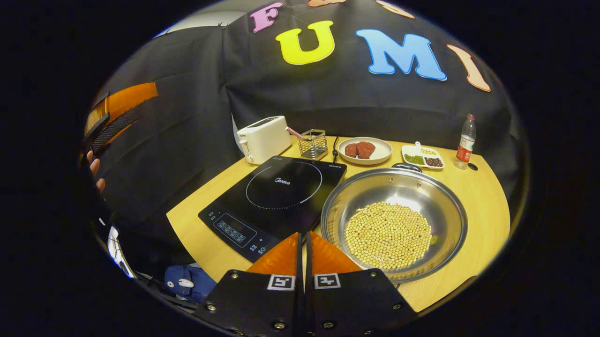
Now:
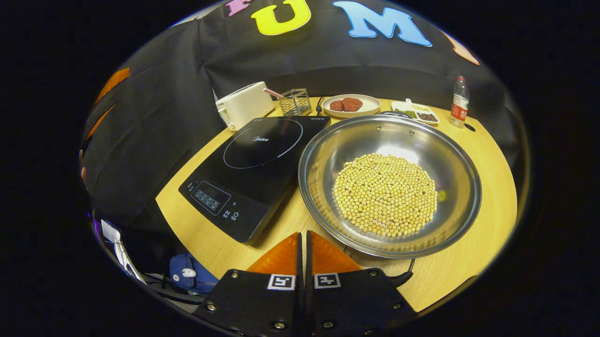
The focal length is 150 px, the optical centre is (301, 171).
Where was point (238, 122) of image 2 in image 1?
[257, 156]
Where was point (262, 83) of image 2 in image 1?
[282, 118]
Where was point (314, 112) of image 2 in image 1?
[330, 155]
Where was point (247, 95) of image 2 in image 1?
[268, 130]
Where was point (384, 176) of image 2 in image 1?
[388, 222]
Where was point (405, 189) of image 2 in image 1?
[404, 233]
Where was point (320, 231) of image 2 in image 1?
hidden
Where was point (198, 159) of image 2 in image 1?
[215, 186]
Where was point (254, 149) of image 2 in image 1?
[274, 189]
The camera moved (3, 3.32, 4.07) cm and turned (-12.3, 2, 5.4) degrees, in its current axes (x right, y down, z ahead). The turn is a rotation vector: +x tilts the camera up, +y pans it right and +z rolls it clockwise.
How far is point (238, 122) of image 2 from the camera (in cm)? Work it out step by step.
Match in image 1: (257, 156)
Lens distortion: too large to triangulate
Estimated depth: about 48.3 cm
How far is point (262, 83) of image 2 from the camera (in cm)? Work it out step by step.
Match in image 1: (282, 118)
Lens distortion: too large to triangulate
Estimated depth: about 50.6 cm
